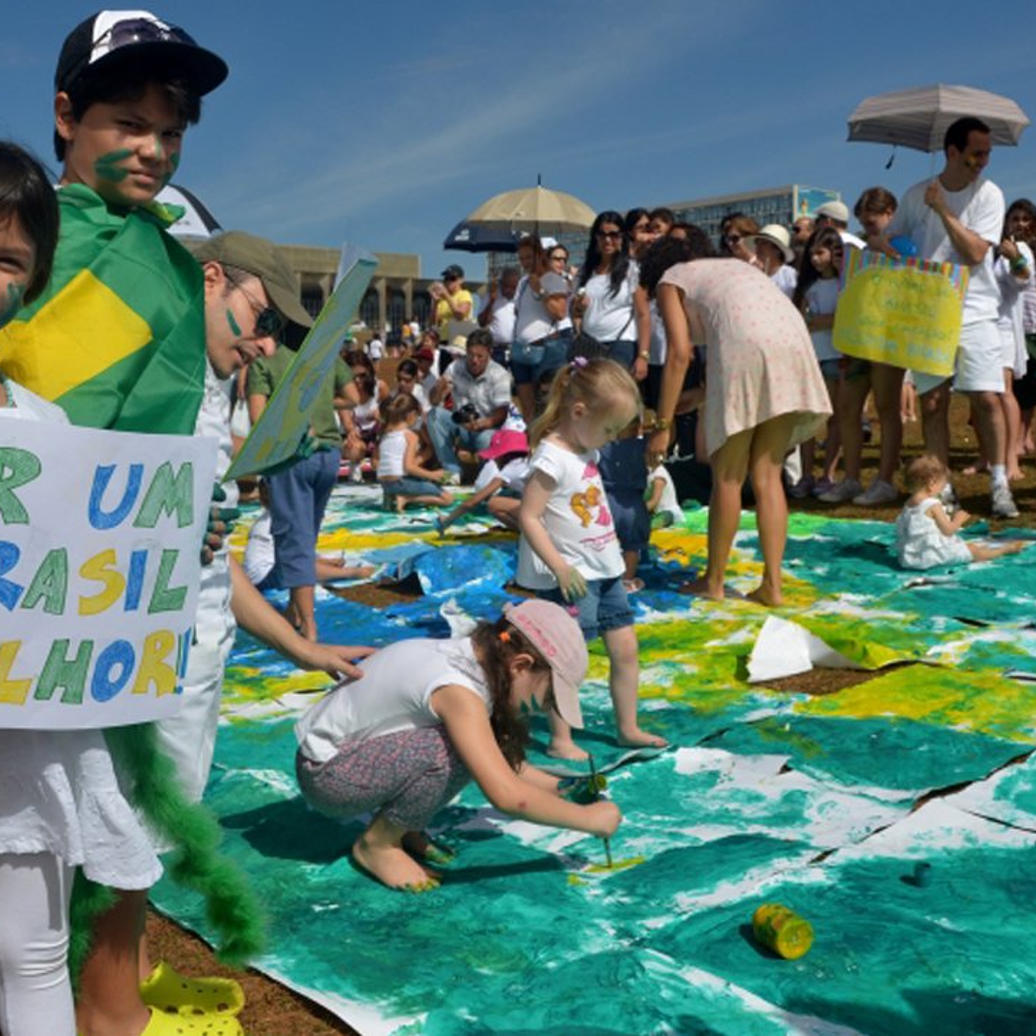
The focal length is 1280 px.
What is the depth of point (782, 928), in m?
2.535
